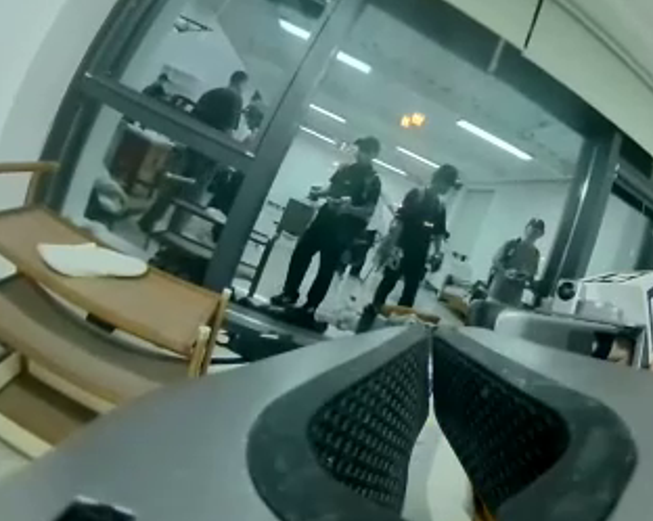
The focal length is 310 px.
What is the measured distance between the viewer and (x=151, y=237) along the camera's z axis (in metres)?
1.420

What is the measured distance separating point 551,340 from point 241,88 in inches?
57.30

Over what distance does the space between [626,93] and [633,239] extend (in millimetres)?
1046

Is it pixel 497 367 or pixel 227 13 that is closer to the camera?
pixel 497 367

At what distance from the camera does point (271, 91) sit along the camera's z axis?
1231mm

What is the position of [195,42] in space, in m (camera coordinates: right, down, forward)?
(-0.661, -0.936, 1.248)

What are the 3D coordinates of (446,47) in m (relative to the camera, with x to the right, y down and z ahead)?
(0.605, -1.150, 1.359)

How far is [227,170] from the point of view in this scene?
1.280 m

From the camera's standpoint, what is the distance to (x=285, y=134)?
1.175 meters

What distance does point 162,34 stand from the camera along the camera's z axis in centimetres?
124.5

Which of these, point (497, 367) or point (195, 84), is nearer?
point (497, 367)

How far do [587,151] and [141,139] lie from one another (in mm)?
2421

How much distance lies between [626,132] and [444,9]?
4.419 ft

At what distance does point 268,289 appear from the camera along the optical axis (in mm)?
1559

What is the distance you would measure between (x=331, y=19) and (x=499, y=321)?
136.3cm

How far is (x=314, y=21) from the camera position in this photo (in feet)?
3.863

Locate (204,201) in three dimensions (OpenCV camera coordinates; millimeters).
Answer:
(-516, -226, 1335)

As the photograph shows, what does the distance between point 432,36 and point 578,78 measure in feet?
2.830

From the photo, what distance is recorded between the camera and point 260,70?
4.132 ft

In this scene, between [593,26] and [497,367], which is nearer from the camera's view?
[497,367]

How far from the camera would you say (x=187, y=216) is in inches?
53.63
